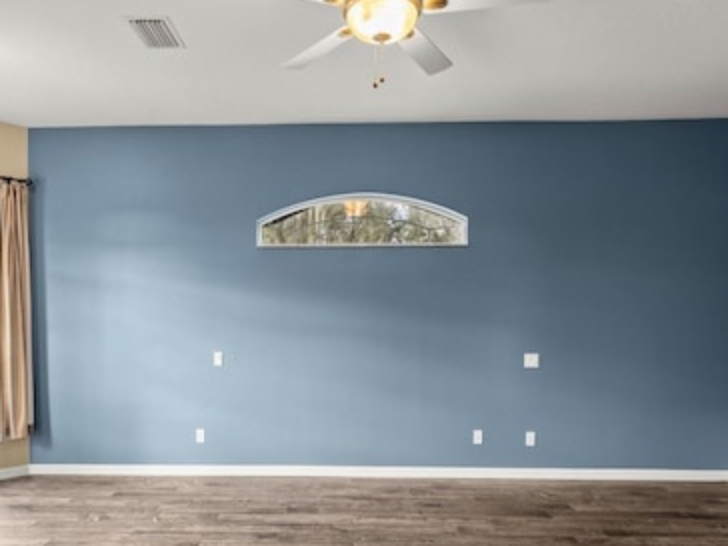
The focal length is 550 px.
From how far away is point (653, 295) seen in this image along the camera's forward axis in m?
4.79

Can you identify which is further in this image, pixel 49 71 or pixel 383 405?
pixel 383 405

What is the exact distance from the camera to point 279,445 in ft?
15.1

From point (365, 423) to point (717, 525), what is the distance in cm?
257

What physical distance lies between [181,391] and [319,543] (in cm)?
206

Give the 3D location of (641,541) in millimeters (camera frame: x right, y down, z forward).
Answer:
(1693, 1656, 3315)

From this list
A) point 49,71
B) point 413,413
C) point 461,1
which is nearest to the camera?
point 461,1

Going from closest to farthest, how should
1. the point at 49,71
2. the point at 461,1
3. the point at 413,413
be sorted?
the point at 461,1 → the point at 49,71 → the point at 413,413

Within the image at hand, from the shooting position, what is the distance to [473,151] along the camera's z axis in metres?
4.89

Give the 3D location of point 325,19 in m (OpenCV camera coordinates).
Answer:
(-0.23, -1.41, 3.22)

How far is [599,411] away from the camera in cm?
468

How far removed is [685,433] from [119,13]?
17.0 feet

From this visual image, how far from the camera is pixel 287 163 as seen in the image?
4.83 meters

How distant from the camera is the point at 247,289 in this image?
4.72 metres

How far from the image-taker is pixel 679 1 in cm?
310

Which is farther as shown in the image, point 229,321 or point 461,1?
point 229,321

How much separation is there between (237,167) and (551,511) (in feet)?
12.2

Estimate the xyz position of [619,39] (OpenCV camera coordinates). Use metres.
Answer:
(1.49, -1.36, 3.48)

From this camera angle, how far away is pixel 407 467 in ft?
15.1

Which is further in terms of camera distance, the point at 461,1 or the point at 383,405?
the point at 383,405

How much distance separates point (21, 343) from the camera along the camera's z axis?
4370 millimetres

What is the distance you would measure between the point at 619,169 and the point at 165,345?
418 centimetres

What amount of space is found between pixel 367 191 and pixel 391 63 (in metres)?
1.29
